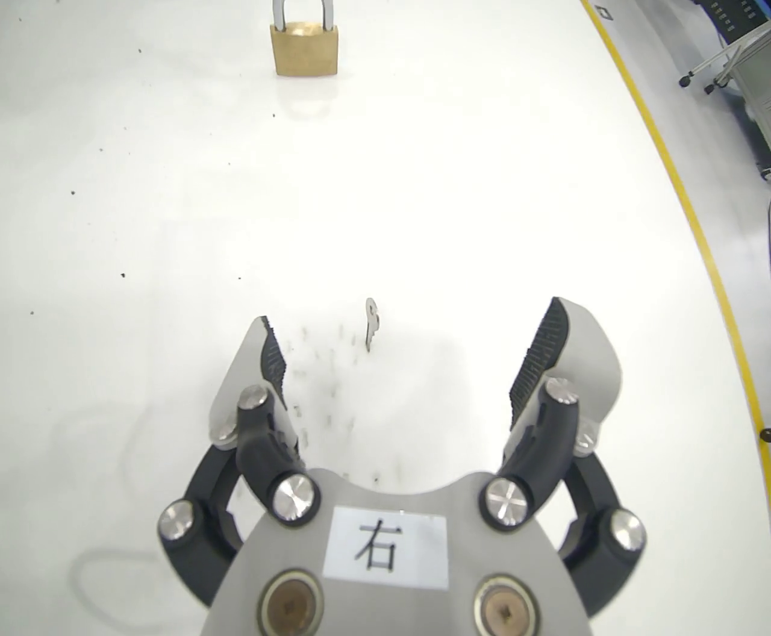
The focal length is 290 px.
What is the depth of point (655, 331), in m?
0.228
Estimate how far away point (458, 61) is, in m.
0.245
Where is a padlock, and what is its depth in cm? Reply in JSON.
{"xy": [305, 44], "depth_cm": 18.6}
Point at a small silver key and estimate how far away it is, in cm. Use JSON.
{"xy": [371, 322], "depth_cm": 18.2}
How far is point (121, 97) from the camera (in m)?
0.180
